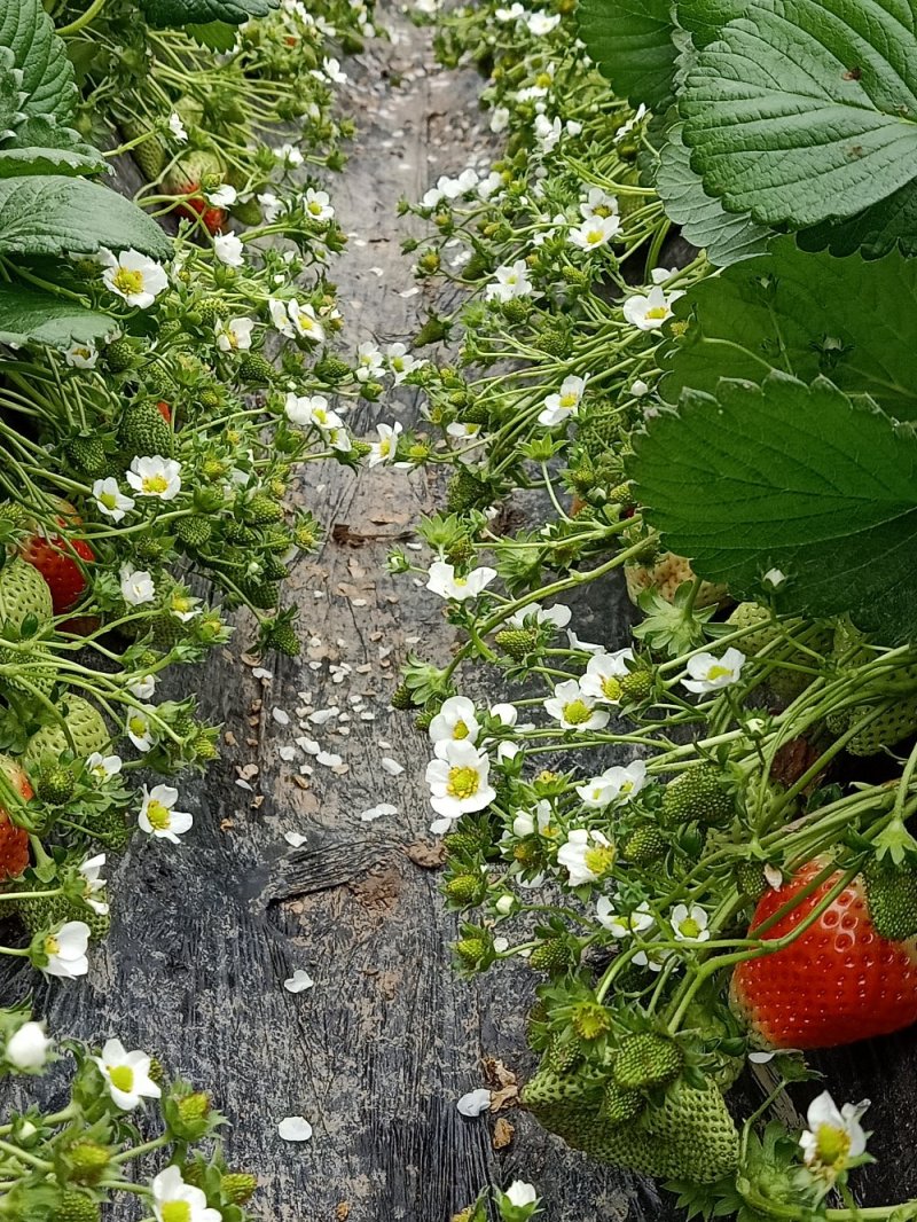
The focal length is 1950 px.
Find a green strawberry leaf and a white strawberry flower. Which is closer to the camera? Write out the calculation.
Green strawberry leaf: pixel (704, 210), depth ≈ 63.9 cm
White strawberry flower: pixel (459, 781), depth ≈ 56.7 cm
Comparison: 56.7 < 63.9
Closer: white strawberry flower
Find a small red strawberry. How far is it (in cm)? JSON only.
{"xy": [60, 561], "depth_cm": 65.5}
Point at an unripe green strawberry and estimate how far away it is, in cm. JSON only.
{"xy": [78, 731], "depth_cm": 60.8}
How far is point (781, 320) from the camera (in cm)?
54.4
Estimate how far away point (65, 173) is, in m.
0.609
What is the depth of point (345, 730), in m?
0.746
